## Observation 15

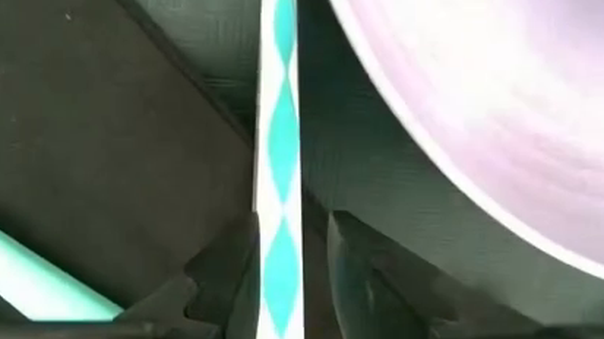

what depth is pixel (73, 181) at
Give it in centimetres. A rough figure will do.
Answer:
13 cm
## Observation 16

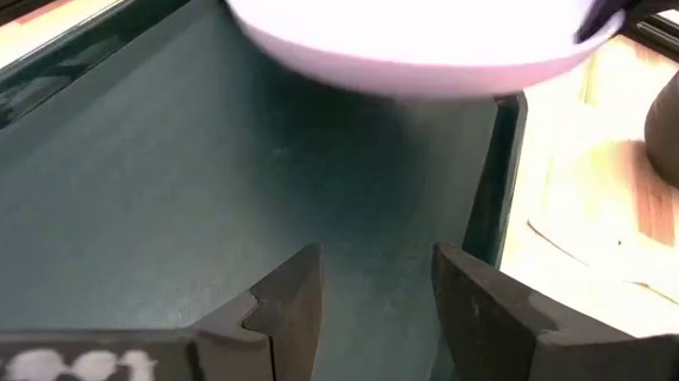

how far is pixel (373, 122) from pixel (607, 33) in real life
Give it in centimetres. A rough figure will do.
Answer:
18 cm
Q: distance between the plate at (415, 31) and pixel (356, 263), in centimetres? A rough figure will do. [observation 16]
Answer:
18 cm
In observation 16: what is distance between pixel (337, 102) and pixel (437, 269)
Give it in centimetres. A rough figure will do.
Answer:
26 cm
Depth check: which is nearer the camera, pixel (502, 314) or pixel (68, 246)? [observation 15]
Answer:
Pixel (502, 314)
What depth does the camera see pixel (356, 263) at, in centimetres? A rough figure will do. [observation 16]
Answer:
26 cm
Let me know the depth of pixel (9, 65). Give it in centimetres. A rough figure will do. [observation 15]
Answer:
12 cm
